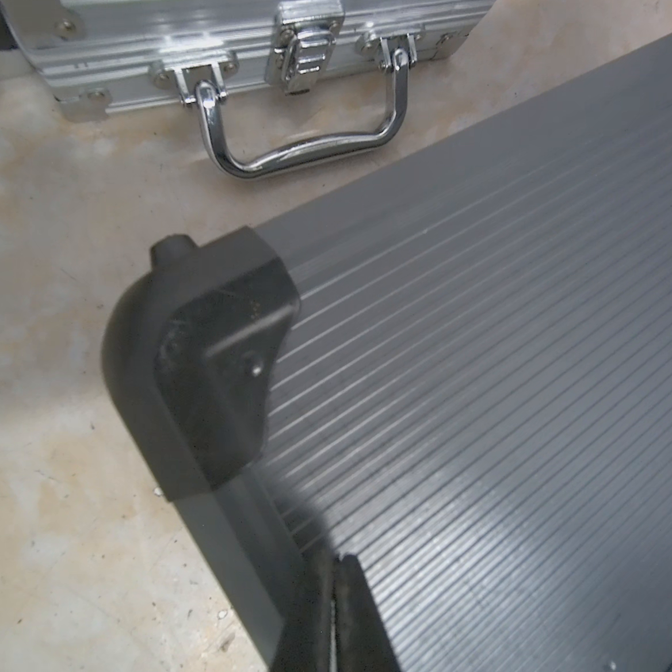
Counting only the direction the gripper points, the ribbed lid at <564, 340> is ahead of the jaw tips by 4.4cm.
Aiming the end effector at the ribbed lid at <564, 340> requires, in the camera image, a move up.
Seen from the wrist camera, the ribbed lid at <564, 340> is offset from the fingertips by 7.8cm to the right.
